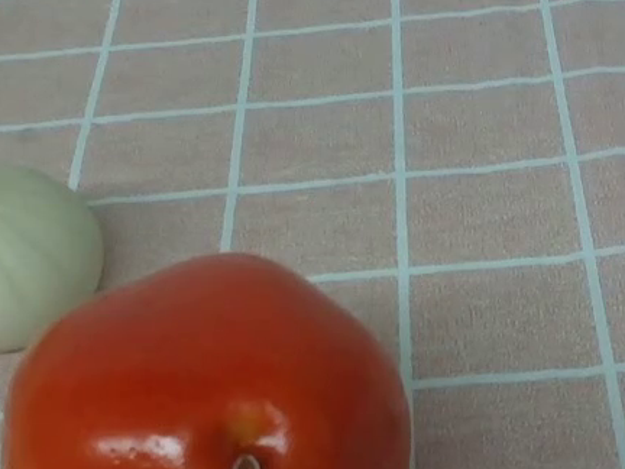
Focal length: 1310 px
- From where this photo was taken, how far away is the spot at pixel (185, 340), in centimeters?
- Around 23.8 cm.
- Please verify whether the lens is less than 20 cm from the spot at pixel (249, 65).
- No.
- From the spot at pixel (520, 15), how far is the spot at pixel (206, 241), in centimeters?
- Around 13.3 cm.
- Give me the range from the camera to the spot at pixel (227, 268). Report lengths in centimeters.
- Around 25.8 cm.
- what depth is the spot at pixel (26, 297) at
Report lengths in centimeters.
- Around 32.9 cm.
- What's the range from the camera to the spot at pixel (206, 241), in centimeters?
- Around 36.6 cm.
